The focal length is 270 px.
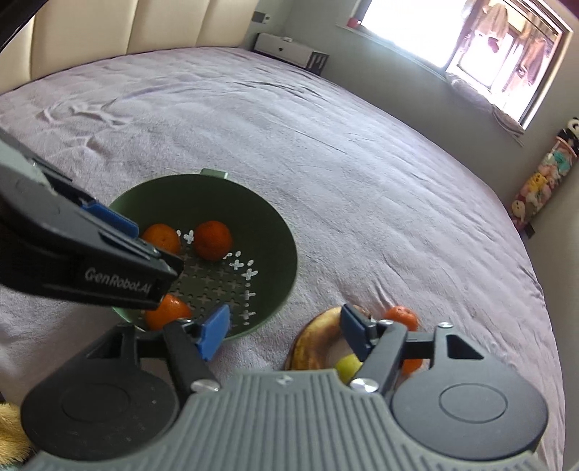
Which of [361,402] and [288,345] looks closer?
[361,402]

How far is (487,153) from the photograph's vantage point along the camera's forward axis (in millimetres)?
1696

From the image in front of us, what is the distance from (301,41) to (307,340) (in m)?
2.410

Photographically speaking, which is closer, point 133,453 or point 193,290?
point 133,453

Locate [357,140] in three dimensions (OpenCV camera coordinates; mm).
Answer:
(229, -328, 793)

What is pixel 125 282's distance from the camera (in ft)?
0.250

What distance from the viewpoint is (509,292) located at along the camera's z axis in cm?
53.8

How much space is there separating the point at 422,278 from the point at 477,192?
90.0cm

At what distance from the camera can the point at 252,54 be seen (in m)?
1.347

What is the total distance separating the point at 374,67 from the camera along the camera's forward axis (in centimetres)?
175.4

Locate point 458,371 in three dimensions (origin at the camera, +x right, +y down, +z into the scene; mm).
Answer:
(47, 34, 57)

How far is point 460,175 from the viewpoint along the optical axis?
1033mm

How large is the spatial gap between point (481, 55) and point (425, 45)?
100.9cm

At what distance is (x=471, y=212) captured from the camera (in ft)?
2.557

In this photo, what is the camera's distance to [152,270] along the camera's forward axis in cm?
8.8

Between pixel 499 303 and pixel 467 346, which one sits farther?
pixel 499 303

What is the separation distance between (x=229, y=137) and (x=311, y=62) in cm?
162.7

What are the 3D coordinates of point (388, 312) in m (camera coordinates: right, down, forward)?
(0.133, 0.088, 0.326)

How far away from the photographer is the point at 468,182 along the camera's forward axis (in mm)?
1035

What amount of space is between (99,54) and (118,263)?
1.196 meters

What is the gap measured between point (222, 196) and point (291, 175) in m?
0.231

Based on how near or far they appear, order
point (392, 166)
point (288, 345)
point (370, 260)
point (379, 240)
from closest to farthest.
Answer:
point (288, 345)
point (370, 260)
point (379, 240)
point (392, 166)

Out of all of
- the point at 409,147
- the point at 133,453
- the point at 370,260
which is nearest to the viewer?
the point at 133,453
